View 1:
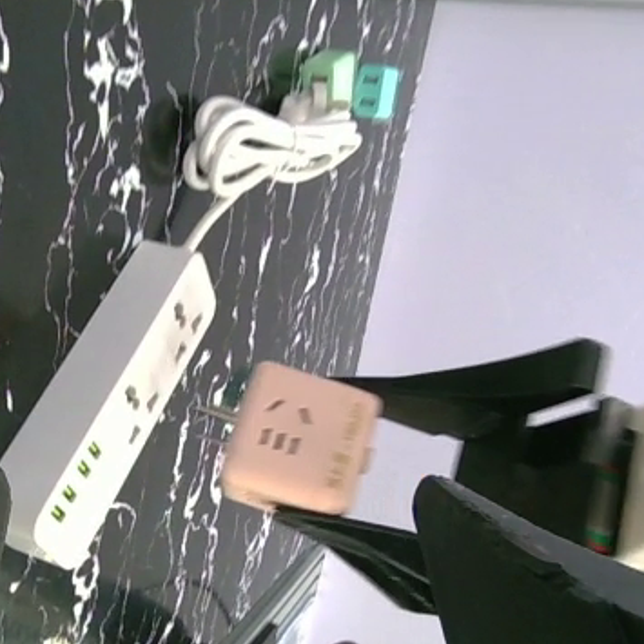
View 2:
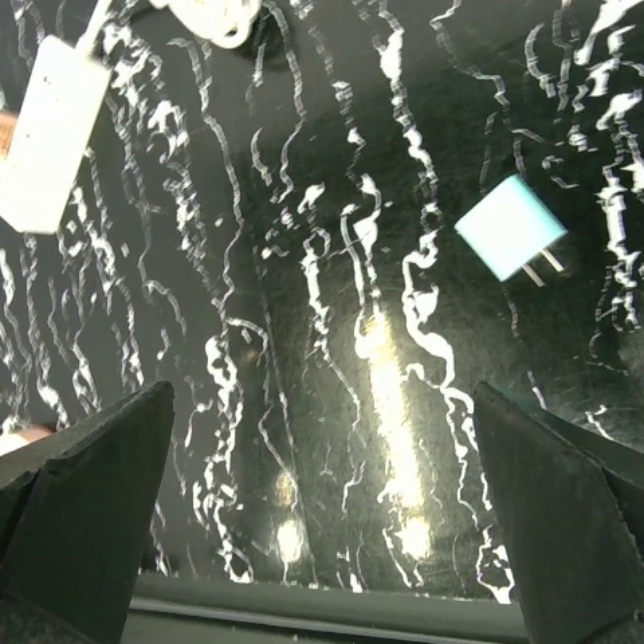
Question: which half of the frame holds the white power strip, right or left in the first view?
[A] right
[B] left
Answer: B

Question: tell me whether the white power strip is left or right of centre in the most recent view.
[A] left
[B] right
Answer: A

